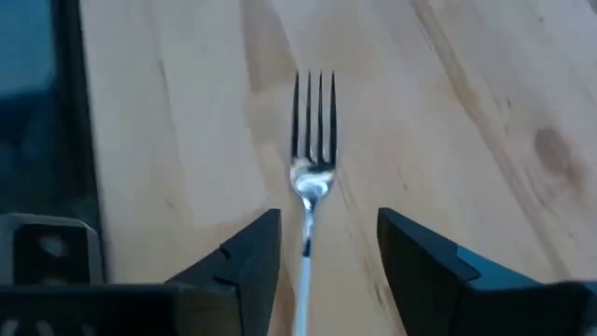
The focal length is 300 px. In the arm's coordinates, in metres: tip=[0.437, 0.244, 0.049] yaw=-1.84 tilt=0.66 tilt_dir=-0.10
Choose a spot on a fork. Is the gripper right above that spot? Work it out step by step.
Fork: at (312, 168)
Spot straight below the gripper: (337, 232)
Gap right in the image ≈ -0.013 m
Gap up in the image ≈ 0.035 m
Image right, in the arm's axes = (cos(yaw), sin(yaw)) = (cos(-1.84), sin(-1.84)) = (-0.266, -0.964)
Image up, in the arm's axes = (-sin(yaw), cos(yaw)) = (0.964, -0.266)
Move = gap right × image right + gap up × image up = -0.013 × (-0.266, -0.964) + 0.035 × (0.964, -0.266) = (0.037, 0.003) m
Target = tip + move = (0.437, 0.244) + (0.037, 0.003) = (0.474, 0.247) m
Length of the move = √(0.037² + 0.003²) = 0.037 m
Lined up (within 0.02 m)? 0.037 ≥ 0.02, so no
